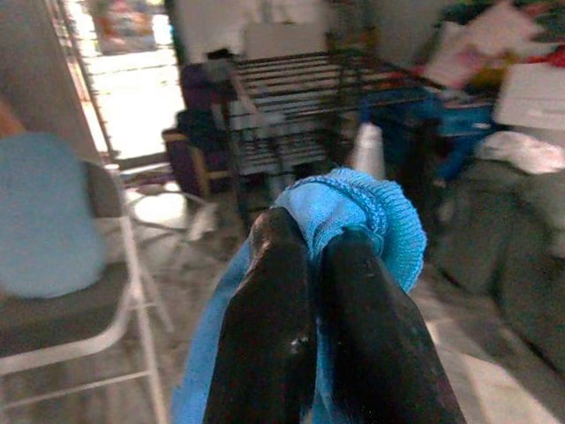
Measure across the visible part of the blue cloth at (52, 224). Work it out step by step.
Physical span ≈ 42.7 cm
Edges: (52, 135), (52, 296)
Apparent span = 296 − 135 = 161 px
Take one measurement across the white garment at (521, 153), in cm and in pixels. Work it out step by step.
Physical span ≈ 9.7 cm
Edges: (517, 167), (527, 135)
Apparent span = √((527 − 517)² + (167 − 135)²) = 34 px
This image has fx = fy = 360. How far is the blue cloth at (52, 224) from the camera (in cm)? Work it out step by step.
Depth = focal length × physical span / apparent span = 360 × 42.7 / 161 = 95.5 cm
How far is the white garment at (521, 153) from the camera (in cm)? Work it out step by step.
Depth = focal length × physical span / apparent span = 360 × 9.7 / 34 = 102.7 cm
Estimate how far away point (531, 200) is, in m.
0.989
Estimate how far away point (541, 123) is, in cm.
107.2
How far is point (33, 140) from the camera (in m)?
0.937
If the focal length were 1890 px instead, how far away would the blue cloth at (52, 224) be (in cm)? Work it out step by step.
Depth = focal length × physical span / apparent span = 1890 × 42.7 / 161 = 501.3 cm
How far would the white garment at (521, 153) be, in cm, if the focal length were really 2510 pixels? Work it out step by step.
Depth = focal length × physical span / apparent span = 2510 × 9.7 / 34 = 716.1 cm
